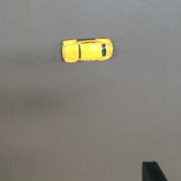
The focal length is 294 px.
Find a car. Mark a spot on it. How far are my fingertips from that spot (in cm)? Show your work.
Where the fingertips would meet: at (56, 167), depth ≈ 16.4 cm
Car: at (88, 51), depth ≈ 58.6 cm
Ahead = object depth - fingertip depth = 58.6 - 16.4 = 42.2 cm
Right of the fingertips ≈ 3.5 cm
Down from the fingertips ≈ -7.8 cm
Distance = sqrt(ahead^2 + right^2 + down^2) = sqrt(42.2^2 + 3.5^2 + (-7.8)^2) = 43.1 cm
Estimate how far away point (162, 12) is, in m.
0.611
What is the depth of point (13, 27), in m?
0.625
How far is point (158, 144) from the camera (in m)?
0.655
